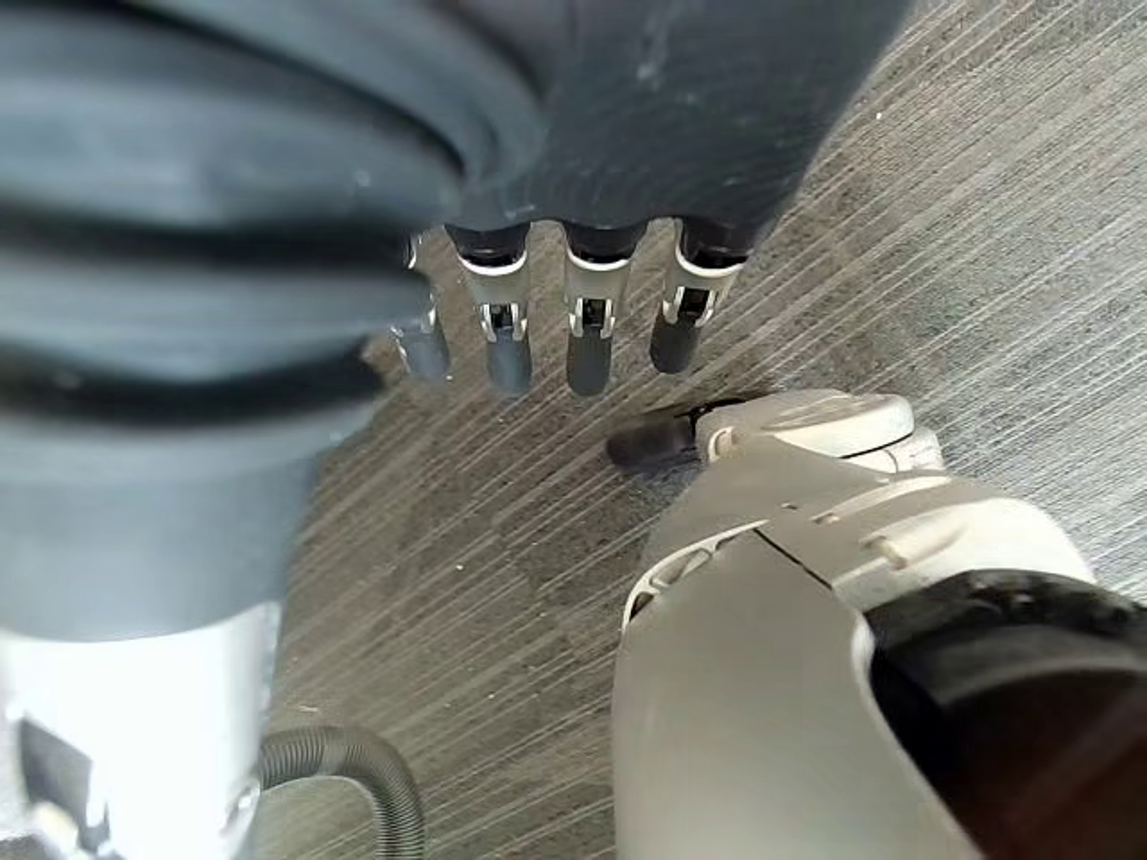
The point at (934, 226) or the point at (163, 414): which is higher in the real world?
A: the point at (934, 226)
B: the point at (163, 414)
B
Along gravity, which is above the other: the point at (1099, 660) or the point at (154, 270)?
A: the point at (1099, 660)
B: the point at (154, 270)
B
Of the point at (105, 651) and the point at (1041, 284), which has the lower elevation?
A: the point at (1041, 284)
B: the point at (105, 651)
A
